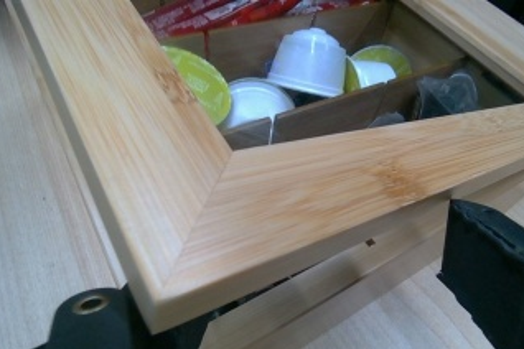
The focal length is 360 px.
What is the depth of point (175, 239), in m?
0.062
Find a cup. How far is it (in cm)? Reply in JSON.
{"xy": [307, 69], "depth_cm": 19.5}
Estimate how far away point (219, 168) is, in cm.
7.4
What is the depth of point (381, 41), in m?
0.257
